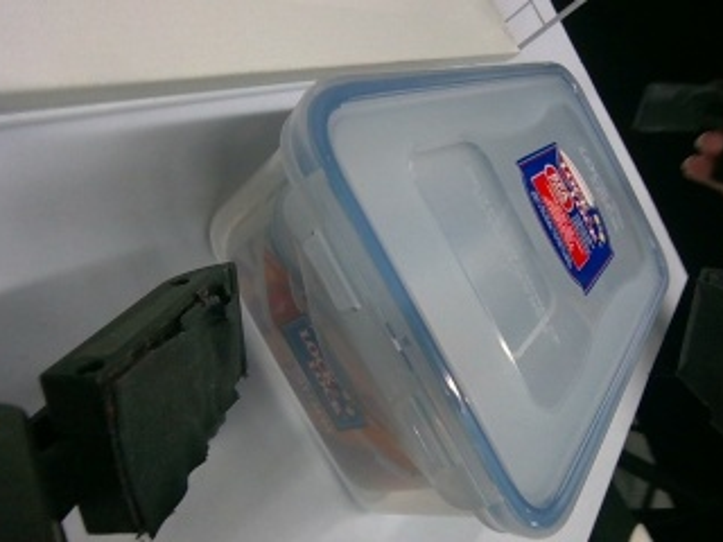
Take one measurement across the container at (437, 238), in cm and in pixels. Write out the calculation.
Actual size ≈ 12.5 cm
Opposite edges: (346, 77), (577, 494)
Apparent size = √((577 − 346)² + (494 − 77)²) = 477 px
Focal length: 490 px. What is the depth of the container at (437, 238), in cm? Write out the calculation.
Distance from the camera = focal length × actual size ÷ apparent size = 490 × 12.5 ÷ 477 = 12.8 cm
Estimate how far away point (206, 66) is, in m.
0.16
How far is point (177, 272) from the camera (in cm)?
14.2
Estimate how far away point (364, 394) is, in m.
0.12
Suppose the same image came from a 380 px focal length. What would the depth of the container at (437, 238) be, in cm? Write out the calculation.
Distance from the camera = focal length × actual size ÷ apparent size = 380 × 12.5 ÷ 477 = 10.0 cm
